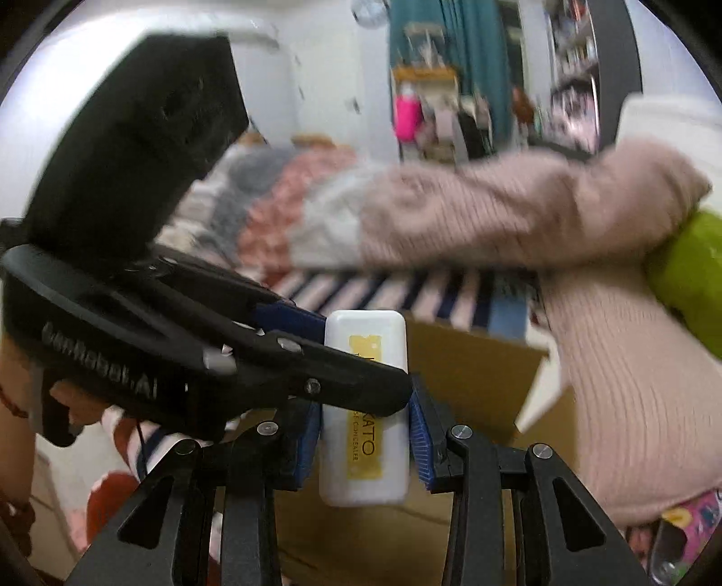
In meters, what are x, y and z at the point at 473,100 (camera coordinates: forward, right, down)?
(1.821, 1.017, -1.855)

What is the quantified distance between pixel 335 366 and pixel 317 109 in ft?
11.908

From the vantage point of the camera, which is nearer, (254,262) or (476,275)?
(476,275)

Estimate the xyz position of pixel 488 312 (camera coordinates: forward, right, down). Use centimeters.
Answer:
(44.9, 22.5, 0.9)

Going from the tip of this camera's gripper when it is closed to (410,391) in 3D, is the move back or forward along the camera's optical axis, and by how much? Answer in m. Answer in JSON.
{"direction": "back", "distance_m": 0.035}

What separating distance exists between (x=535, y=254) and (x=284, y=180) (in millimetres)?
628

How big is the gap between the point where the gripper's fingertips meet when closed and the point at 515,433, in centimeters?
15.2

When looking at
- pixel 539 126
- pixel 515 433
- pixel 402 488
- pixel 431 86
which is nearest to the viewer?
pixel 402 488

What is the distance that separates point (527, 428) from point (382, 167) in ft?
2.265

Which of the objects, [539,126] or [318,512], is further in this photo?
[539,126]

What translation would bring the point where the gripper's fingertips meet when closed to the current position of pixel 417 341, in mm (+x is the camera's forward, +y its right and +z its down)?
(75, 42, -11)

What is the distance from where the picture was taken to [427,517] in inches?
8.38

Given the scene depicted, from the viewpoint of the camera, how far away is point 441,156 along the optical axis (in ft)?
7.458

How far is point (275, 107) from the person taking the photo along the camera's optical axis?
2.518 meters

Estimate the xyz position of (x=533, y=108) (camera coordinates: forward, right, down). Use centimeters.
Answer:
(138.0, 131.3, -150.9)

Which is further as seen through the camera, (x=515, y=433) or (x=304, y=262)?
(x=304, y=262)

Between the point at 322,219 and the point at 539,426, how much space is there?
0.529 m

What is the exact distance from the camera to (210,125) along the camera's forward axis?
0.206 ft

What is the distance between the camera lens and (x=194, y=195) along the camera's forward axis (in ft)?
2.267

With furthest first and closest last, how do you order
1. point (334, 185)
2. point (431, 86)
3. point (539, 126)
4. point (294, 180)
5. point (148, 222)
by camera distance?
point (431, 86) > point (539, 126) > point (294, 180) > point (334, 185) > point (148, 222)

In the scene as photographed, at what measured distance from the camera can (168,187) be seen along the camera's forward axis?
65 millimetres

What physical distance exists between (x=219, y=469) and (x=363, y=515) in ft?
0.764

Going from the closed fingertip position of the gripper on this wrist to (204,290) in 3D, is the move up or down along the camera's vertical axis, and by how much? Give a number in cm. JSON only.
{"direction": "up", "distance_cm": 4.4}

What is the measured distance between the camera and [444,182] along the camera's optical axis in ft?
1.611

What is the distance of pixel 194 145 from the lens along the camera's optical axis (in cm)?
6.3

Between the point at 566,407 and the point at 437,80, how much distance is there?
2.911 meters

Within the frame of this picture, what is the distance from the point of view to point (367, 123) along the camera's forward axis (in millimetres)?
2617
